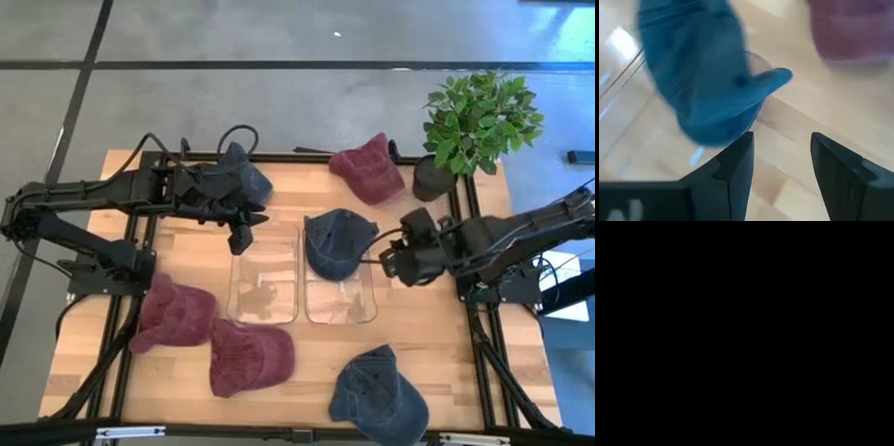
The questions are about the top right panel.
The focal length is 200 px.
### How far in front of the end effector tip, along its axis, is the hat at (700,80)? No need to be exact. Say it as you would aloud.
seven centimetres

### Is the gripper currently to the right of the hat at (700,80), so that it must move left? Answer yes or no.
yes

### Looking through the wrist camera, do I go up or down to face the hat at (700,80) head-on?
up

